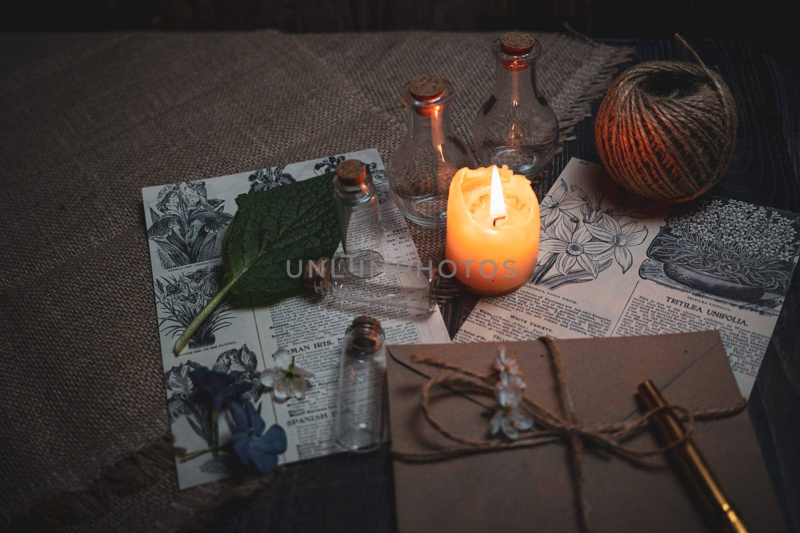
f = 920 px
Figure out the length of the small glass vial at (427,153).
~3.6 in.

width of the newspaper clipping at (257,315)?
~6.4 in.

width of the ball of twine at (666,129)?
~3.3 in.

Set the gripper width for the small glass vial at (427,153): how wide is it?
~1.7 in.

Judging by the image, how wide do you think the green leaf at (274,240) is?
~2.5 in.

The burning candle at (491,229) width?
~2.0 in.

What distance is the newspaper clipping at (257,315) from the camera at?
~21.2 in.

